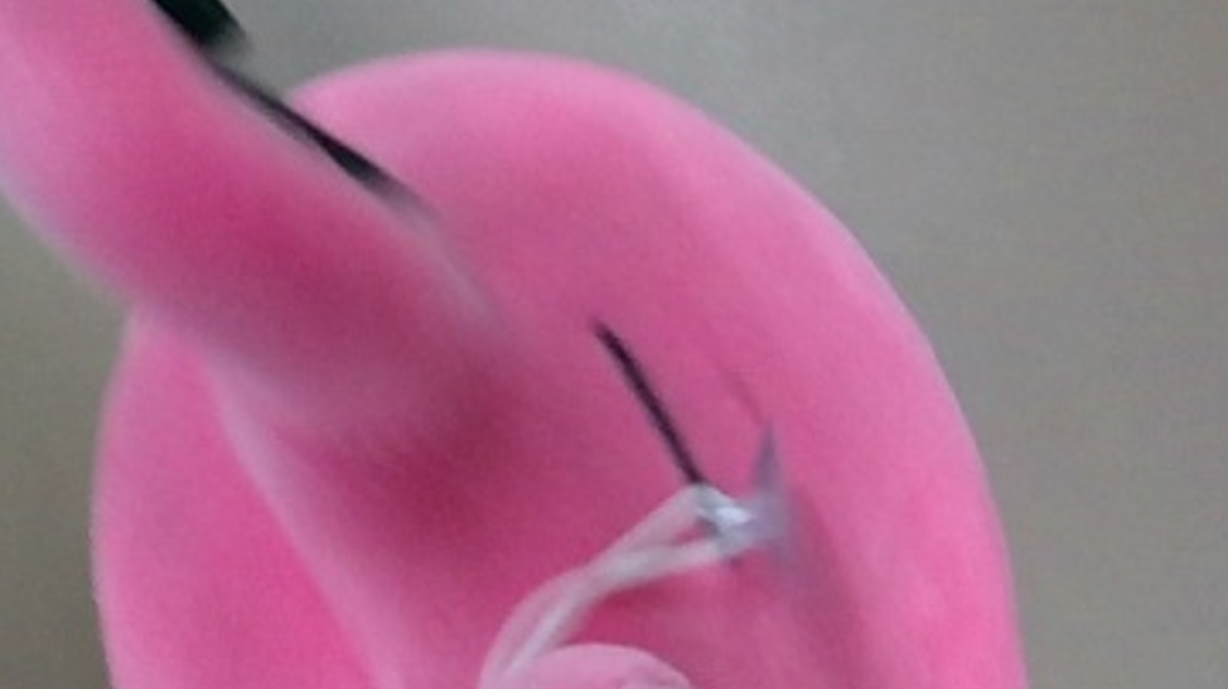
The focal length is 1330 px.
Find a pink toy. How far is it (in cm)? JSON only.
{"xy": [383, 445], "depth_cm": 17.7}
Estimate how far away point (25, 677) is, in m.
0.585
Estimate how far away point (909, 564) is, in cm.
18.2
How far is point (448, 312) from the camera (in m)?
0.180
